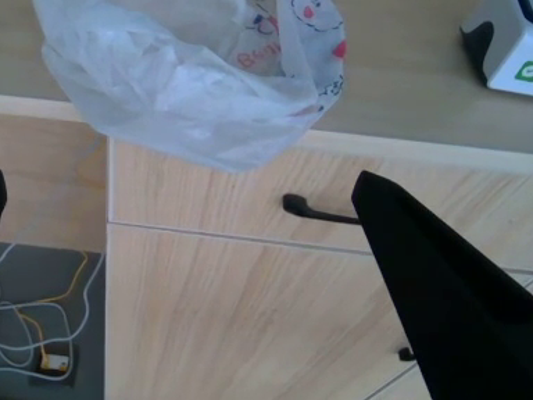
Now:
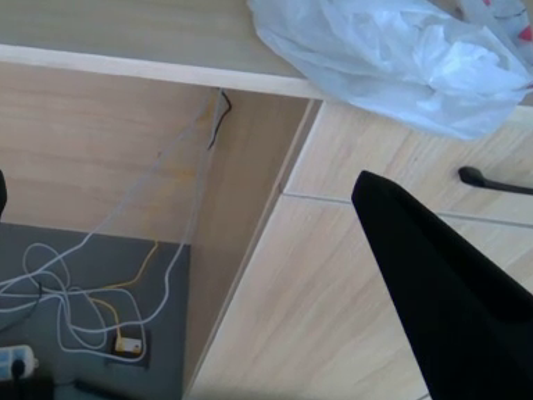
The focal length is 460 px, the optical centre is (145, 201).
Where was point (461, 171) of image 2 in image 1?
[284, 199]
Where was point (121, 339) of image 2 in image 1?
[47, 356]
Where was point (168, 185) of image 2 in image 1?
[94, 196]
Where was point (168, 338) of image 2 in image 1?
[97, 354]
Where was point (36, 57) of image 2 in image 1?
out of view
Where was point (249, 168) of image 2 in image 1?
hidden
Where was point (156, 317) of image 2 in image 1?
[79, 333]
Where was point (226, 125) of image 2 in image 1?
hidden
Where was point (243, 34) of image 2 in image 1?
[32, 52]
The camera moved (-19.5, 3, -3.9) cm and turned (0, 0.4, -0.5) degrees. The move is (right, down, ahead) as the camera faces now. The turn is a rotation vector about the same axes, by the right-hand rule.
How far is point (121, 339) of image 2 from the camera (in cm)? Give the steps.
In image 1: (47, 356)
Lens distortion: small
With the camera's turn undone = (47, 356) rotated by (0, -0.4, 0.5) degrees = (42, 355)
Shift in x = 42 - 121 = -79 px
Pixels from centre = 42 - 145 = -103 px
Depth = (focal length * move right - pixels from centre * move ahead) / shift = (460 * (-19.5) - (-103) * (-3.9)) / (-79) = (-8970 - 401.7) / (-79) = -9371.7 / (-79) = 118.6 cm
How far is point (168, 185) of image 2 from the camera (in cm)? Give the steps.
In image 1: (94, 196)
Lens distortion: small
With the camera's turn undone = (94, 196) rotated by (0, -0.4, 0.5) degrees = (91, 196)
Shift in x = 91 - 168 = -77 px
Pixels from centre = 91 - 145 = -54 px
Depth = (focal length * move right - pixels from centre * move ahead) / shift = (460 * (-19.5) - (-54) * (-3.9)) / (-77) = (-8970 - 210.6) / (-77) = -9180.6 / (-77) = 119.2 cm
